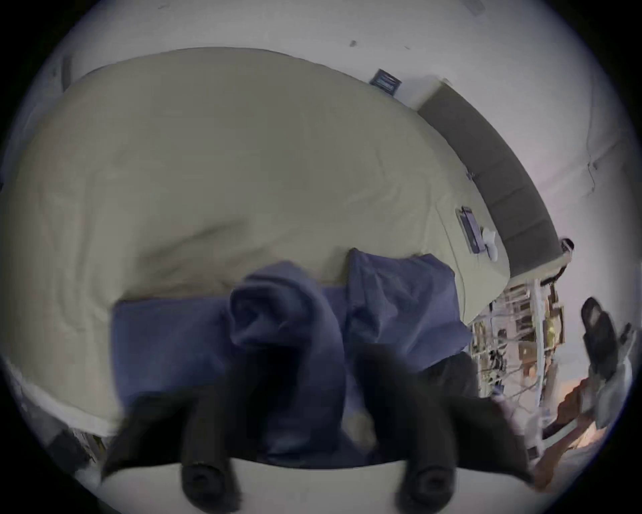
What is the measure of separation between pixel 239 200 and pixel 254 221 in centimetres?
2.9

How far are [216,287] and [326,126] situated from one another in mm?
325

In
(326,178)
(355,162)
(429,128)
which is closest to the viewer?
(326,178)

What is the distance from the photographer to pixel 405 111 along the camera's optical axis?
680mm

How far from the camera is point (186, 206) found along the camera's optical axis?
149mm

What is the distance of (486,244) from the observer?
0.518m

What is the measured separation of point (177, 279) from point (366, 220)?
23.1 centimetres

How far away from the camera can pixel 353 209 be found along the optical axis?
9.79 inches

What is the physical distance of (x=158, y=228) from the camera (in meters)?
0.131

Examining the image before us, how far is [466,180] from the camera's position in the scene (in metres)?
0.619

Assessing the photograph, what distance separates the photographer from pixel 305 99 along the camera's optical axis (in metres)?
0.314

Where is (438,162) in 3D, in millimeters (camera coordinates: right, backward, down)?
(419, -540, -342)

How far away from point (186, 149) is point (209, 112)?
0.303ft

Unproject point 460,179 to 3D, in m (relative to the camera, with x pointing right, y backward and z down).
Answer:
(0.562, -0.589, -0.316)

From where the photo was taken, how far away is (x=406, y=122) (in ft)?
1.922

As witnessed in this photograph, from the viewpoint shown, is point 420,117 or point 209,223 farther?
point 420,117

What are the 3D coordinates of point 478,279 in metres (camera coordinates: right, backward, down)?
(0.425, -0.399, 0.058)

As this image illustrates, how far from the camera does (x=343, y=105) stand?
38.3 cm

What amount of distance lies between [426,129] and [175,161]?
3.253 ft

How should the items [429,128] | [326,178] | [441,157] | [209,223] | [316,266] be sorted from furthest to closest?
[429,128]
[441,157]
[326,178]
[316,266]
[209,223]

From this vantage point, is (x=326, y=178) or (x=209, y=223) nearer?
(x=209, y=223)

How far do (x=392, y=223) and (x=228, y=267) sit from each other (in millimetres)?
237

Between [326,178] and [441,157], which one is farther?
[441,157]
